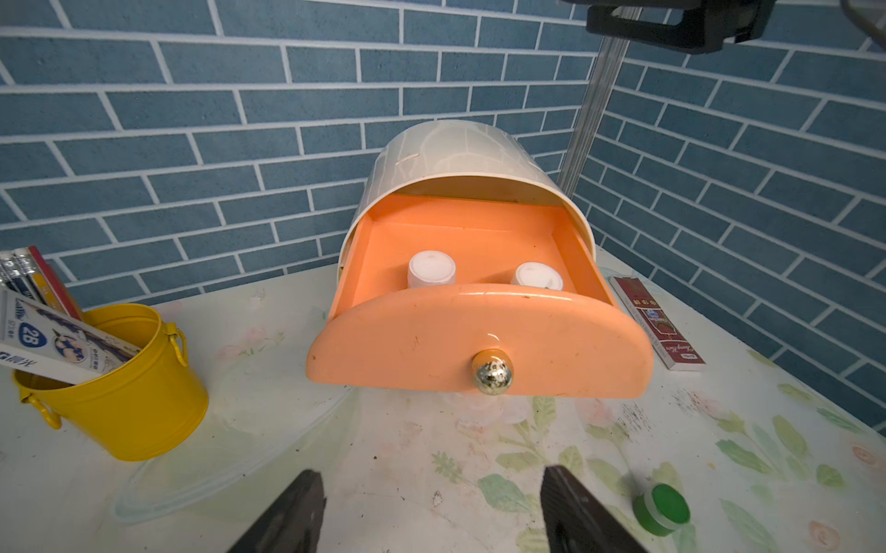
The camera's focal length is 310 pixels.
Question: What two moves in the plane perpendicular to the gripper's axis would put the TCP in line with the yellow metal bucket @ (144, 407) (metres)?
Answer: The sideways and vertical offset from the gripper's axis to the yellow metal bucket @ (144, 407) is 0.260 m left and 0.122 m down.

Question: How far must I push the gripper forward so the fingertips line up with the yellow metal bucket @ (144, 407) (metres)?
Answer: In the pointing direction, the distance still to close between the jaws and the yellow metal bucket is 0.145 m.

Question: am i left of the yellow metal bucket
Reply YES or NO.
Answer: NO

